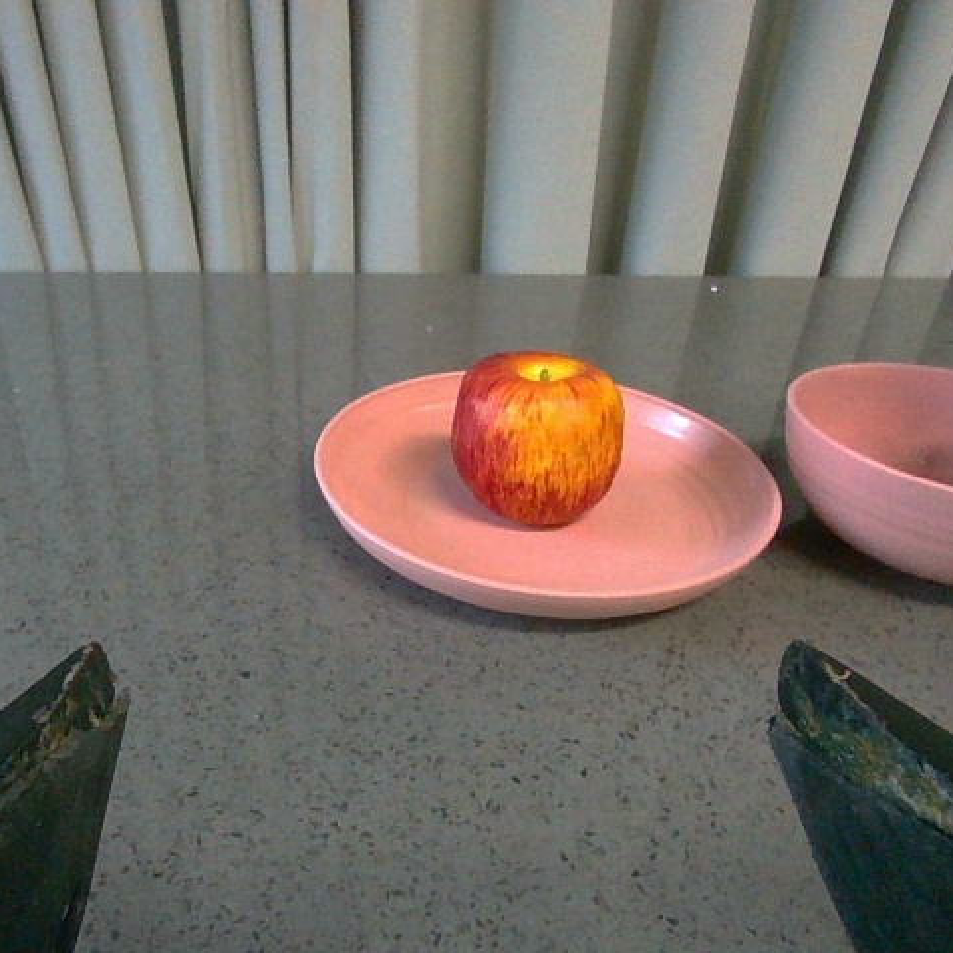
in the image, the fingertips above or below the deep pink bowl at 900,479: below
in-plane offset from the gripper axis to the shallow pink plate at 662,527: right by 11.9 centimetres, then down by 11.3 centimetres
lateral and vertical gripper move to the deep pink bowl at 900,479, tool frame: right by 17.5 centimetres, then down by 6.2 centimetres
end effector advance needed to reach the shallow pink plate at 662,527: 20.4 centimetres
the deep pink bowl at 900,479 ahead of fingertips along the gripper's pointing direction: 15.6 centimetres
